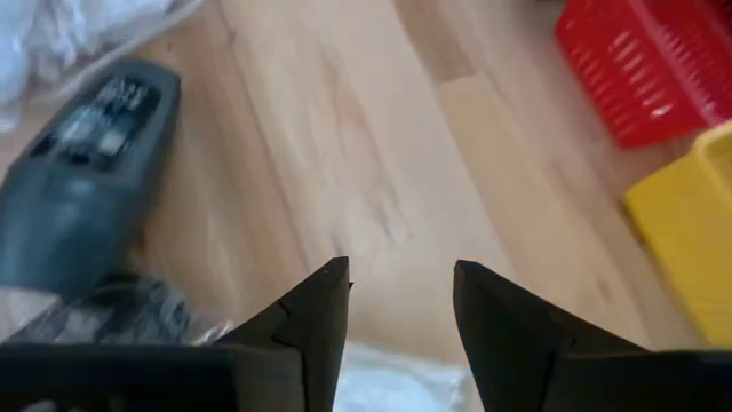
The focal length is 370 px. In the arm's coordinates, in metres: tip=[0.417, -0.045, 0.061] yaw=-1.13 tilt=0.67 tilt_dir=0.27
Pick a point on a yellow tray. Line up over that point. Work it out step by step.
Yellow tray: at (679, 200)
Spot straight below the gripper: (367, 290)
Error right in the picture ≈ 0.144 m
Error up in the picture ≈ 0.040 m
Picture right, in the arm's axes = (cos(yaw), sin(yaw)) = (cos(-1.13), sin(-1.13)) = (0.427, -0.904)
Picture up, in the arm's axes = (-sin(yaw), cos(yaw)) = (0.904, 0.427)
Move = error right × picture right + error up × picture up = 0.144 × (0.427, -0.904) + 0.040 × (0.904, 0.427) = (0.098, -0.113) m
Goal = tip + move = (0.417, -0.045) + (0.098, -0.113) = (0.515, -0.158) m
Distance to move = √(0.098² + (-0.113)²) = 0.150 m
Lined up before the move (within 0.02 m)? 0.150 ≥ 0.02, so no
